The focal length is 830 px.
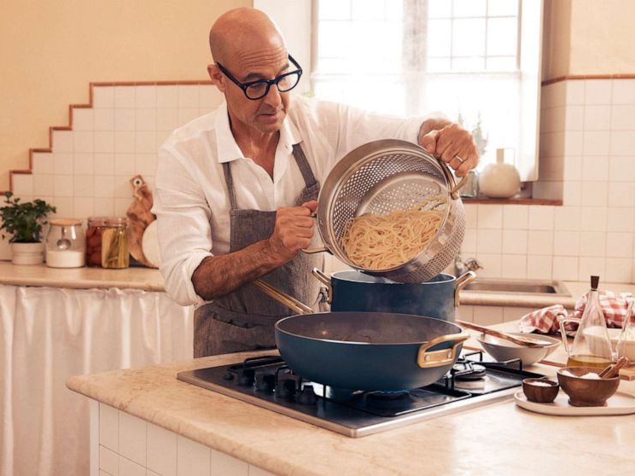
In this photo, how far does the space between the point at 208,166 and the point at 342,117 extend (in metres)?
0.40

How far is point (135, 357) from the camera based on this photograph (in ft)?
11.5

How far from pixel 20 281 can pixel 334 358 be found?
2489mm

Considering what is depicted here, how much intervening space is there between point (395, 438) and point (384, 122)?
3.72 feet

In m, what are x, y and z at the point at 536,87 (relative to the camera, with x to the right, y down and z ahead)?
(1.00, -0.69, 3.82)

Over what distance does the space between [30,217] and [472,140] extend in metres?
2.82

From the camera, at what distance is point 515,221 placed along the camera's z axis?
3.81 metres

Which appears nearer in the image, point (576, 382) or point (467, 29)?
point (576, 382)

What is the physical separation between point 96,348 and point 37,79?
151 cm

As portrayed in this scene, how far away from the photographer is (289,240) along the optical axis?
5.74ft

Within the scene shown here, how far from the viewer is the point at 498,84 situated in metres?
4.05

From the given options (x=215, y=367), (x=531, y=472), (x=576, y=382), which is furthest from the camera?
(x=215, y=367)

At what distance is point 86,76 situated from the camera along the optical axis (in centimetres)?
415

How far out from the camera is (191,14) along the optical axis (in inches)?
160

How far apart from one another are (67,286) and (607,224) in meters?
2.39

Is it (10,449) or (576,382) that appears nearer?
(576,382)

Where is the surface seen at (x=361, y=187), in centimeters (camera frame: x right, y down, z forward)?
(10, -11, 186)

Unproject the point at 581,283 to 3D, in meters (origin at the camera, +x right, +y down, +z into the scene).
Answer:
(1.18, 0.20, 3.74)

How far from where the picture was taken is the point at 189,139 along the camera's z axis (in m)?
2.15

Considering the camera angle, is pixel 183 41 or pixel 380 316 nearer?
pixel 380 316

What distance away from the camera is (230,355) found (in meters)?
1.94

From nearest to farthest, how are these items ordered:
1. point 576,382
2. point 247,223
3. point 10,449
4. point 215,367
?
point 576,382 → point 215,367 → point 247,223 → point 10,449

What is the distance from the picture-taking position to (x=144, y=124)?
412 cm
